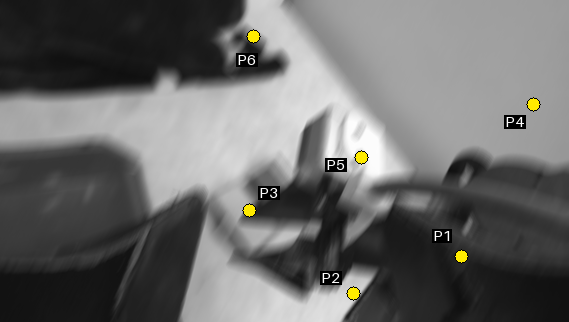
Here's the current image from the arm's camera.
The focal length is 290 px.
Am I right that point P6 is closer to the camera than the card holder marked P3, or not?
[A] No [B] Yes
[A] No
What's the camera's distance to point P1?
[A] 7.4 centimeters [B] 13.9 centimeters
[A] 7.4 centimeters
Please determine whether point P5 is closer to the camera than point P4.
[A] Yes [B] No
[A] Yes
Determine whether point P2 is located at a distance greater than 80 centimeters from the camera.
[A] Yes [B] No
[B] No
